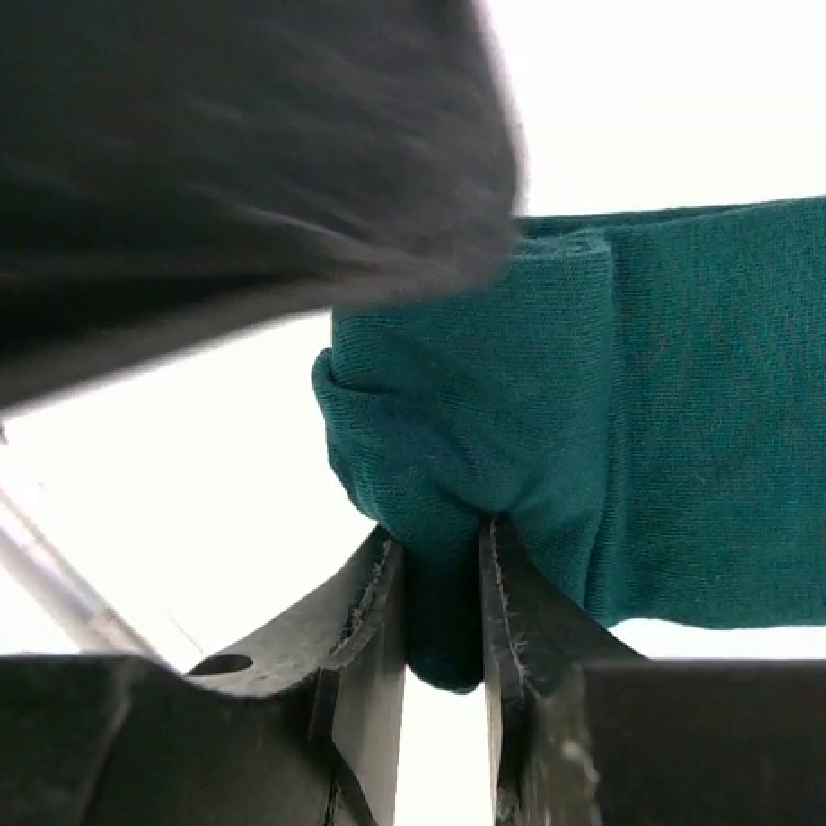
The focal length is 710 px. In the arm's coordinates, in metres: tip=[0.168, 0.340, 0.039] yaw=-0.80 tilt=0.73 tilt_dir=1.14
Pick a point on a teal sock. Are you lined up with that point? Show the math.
Teal sock: at (756, 413)
Spot straight below the gripper: (447, 528)
Gap right in the picture ≈ 0.060 m
Gap up in the picture ≈ 0.026 m
Picture right, in the arm's axes = (cos(yaw), sin(yaw)) = (cos(-0.80), sin(-0.80)) = (0.697, -0.717)
Picture up, in the arm's axes = (-sin(yaw), cos(yaw)) = (0.717, 0.697)
Move = gap right × picture right + gap up × picture up = 0.060 × (0.697, -0.717) + 0.026 × (0.717, 0.697) = (0.060, -0.025) m
Target = tip + move = (0.168, 0.340) + (0.060, -0.025) = (0.228, 0.315) m
Distance to move = √(0.060² + (-0.025)²) = 0.065 m
Lined up (within 0.02 m)? 0.065 ≥ 0.02, so no
